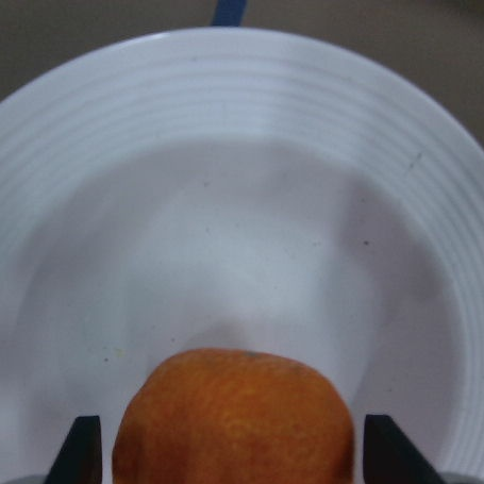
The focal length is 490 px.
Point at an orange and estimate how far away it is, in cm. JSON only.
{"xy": [228, 430], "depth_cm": 12.4}
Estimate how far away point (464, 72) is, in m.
0.183
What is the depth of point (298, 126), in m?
0.151
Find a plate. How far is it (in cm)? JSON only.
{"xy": [247, 188], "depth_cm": 16.1}
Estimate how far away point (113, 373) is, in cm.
17.5
